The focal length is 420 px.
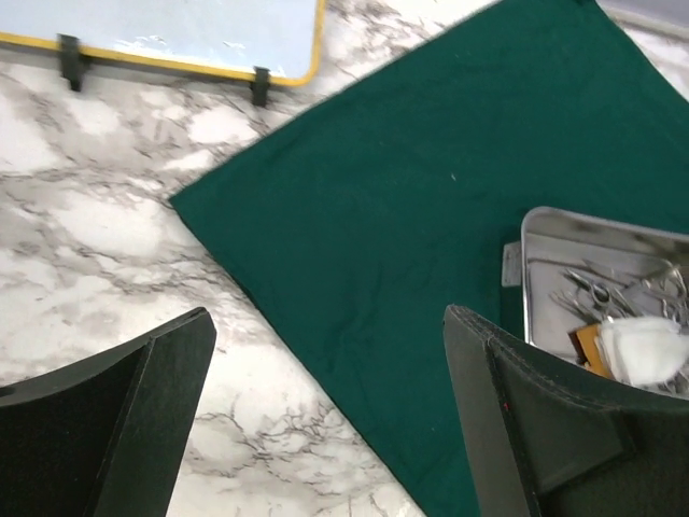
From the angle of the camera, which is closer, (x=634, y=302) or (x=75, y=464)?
(x=75, y=464)

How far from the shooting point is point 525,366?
89 millimetres

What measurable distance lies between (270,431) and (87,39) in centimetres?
33.5

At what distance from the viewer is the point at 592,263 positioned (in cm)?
43.0

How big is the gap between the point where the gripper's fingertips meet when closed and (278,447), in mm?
208

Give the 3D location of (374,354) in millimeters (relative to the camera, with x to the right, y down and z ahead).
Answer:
(21, 74, 346)

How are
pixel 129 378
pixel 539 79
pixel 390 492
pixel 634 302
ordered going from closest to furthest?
1. pixel 129 378
2. pixel 390 492
3. pixel 634 302
4. pixel 539 79

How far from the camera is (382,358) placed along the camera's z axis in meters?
0.348

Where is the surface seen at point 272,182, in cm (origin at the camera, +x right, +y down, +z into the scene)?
(-6.5, -7.0, 36.1)

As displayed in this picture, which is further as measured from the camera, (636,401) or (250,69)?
(250,69)

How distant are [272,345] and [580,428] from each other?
0.287 meters

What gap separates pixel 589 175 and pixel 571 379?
456mm

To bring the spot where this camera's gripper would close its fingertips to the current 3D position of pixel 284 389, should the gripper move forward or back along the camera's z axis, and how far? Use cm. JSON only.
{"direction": "forward", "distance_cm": 17.7}

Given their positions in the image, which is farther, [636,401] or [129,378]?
[129,378]

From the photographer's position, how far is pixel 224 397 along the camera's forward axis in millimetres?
314

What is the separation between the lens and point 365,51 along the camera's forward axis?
43.6cm

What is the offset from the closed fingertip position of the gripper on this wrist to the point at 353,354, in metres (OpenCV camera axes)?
(0.011, 0.055, 0.193)

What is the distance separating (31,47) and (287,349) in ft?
1.060

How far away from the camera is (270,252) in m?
0.346

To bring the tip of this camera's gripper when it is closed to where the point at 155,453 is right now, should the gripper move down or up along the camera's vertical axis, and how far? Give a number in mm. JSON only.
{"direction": "down", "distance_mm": 28}

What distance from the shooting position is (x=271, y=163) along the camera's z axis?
0.365 m

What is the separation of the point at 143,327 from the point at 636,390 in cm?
31.5

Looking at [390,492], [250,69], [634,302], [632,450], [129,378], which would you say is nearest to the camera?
[632,450]

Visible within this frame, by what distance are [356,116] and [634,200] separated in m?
0.327

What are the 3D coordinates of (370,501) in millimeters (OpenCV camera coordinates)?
(17, 181, 320)

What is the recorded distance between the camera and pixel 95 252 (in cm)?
31.9

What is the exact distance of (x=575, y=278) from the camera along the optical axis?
16.50 inches
